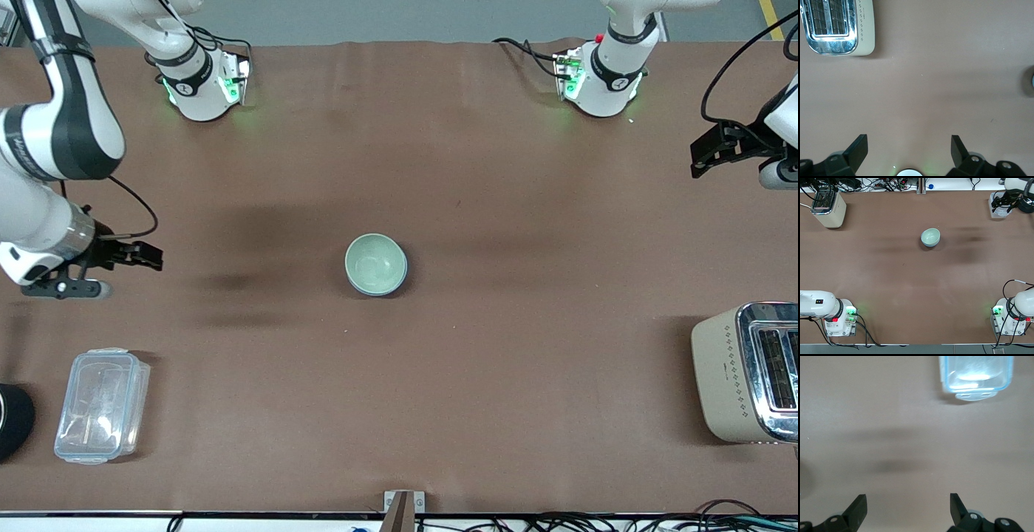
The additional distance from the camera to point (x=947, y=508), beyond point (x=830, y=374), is 2.3 in.
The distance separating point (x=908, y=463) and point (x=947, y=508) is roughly 6.9 in.
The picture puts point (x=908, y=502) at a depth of 16.2 in.
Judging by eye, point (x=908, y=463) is 15.3 in from the camera.
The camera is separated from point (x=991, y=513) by 16.0 in.
